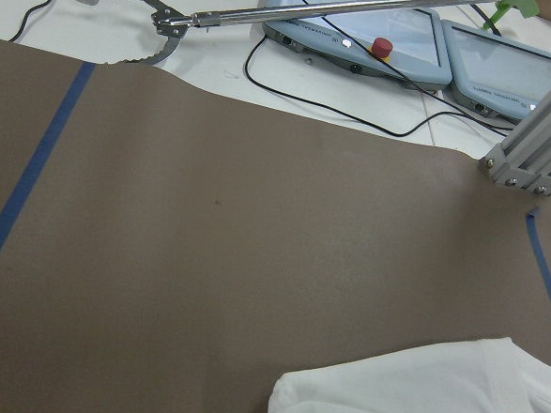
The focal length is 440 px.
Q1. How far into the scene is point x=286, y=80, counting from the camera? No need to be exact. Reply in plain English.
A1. From the viewpoint of this photo, point x=286, y=80 is 23 in away.

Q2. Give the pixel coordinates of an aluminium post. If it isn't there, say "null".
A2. x=531, y=149

